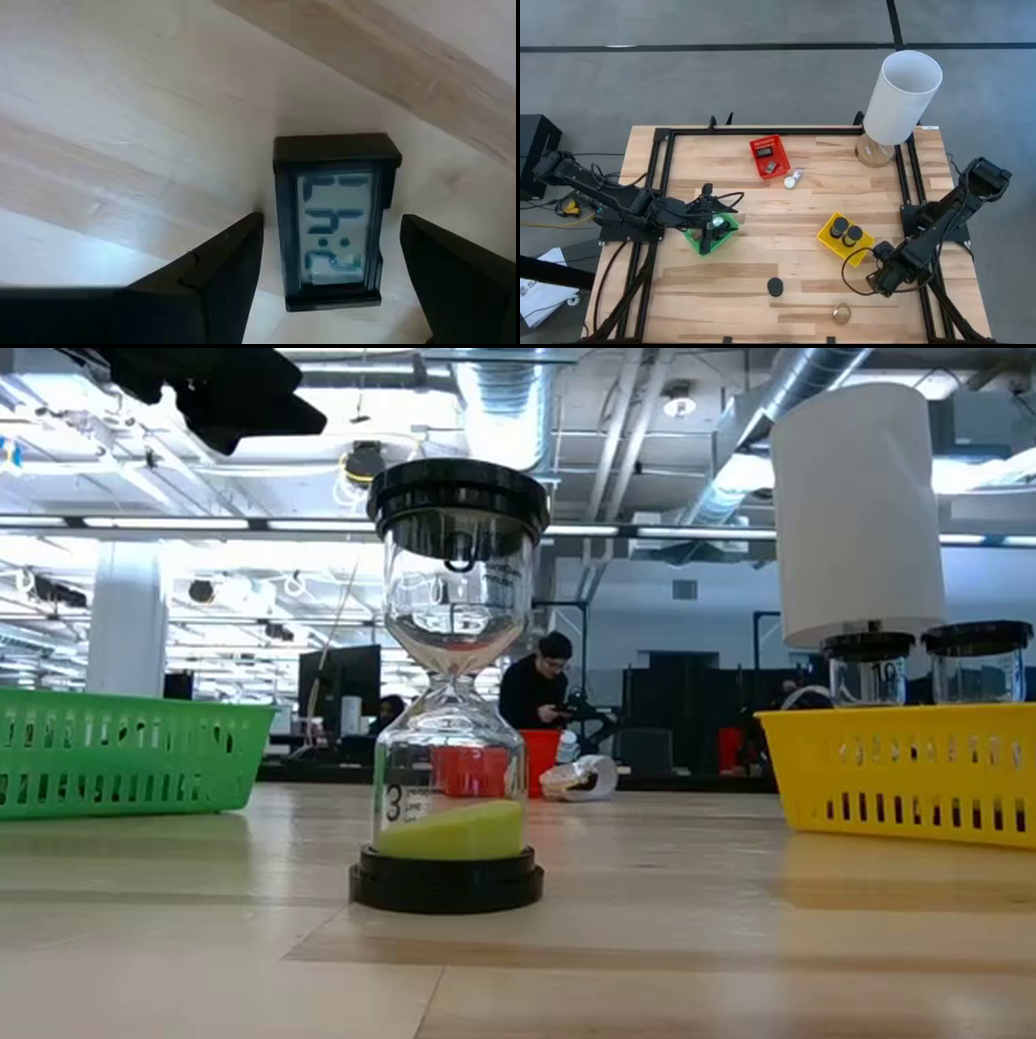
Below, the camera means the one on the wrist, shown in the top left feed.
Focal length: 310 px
I'm the arm. In my wrist camera, how far is the small black digital clock at (333, 225) above or below where I'm pointing? Roughly 0.5 cm up.
